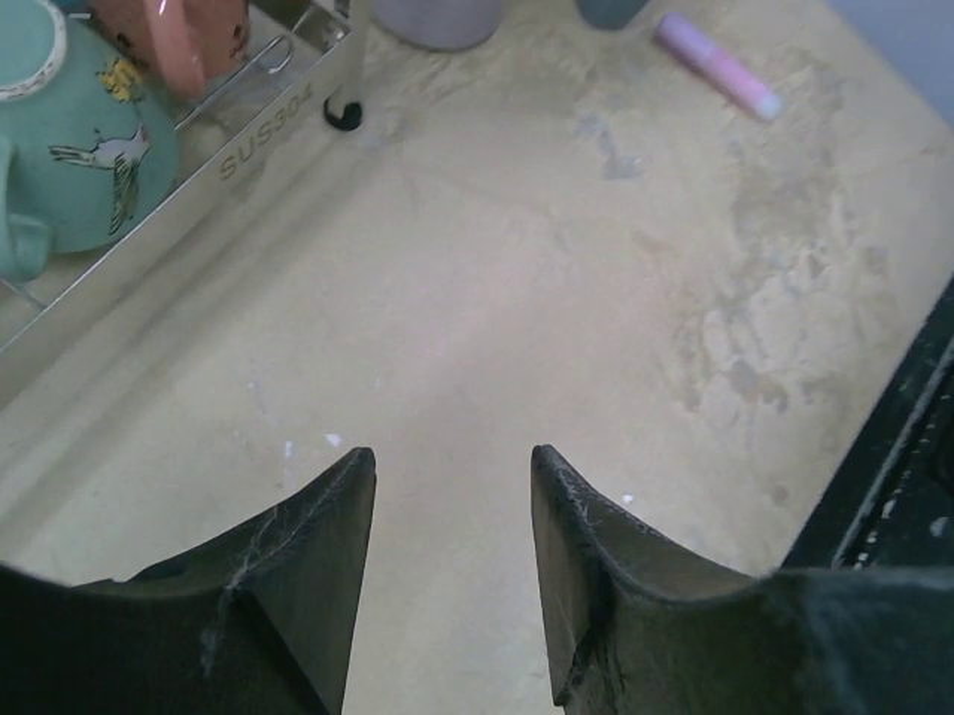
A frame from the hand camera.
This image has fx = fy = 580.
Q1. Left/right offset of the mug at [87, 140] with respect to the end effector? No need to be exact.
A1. Maybe 14 cm to the left.

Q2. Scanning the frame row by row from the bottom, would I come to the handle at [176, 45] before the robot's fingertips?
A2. No.

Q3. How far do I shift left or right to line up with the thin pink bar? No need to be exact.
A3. Estimate: 16 cm to the right.

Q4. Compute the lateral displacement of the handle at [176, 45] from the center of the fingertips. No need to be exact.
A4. For the handle at [176, 45]: 11 cm to the left.

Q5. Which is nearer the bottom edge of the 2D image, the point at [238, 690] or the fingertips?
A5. The point at [238, 690] is closer to the bottom edge than the fingertips.

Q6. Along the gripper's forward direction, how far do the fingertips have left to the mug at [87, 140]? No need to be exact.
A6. It's 12 cm.

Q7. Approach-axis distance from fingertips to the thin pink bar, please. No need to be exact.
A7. Roughly 41 cm ahead of the tips.

